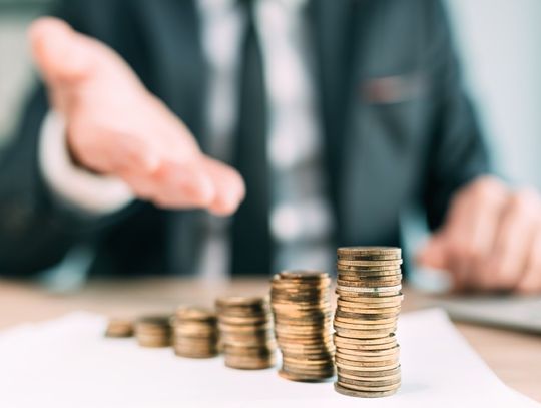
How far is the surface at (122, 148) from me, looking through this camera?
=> Approximately 0.424 m.
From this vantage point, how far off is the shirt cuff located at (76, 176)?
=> It's about 0.521 m away.
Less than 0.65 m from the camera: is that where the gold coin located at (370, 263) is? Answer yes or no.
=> yes
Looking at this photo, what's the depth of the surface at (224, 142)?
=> About 0.675 m.
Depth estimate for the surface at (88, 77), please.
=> It's about 0.465 m away.
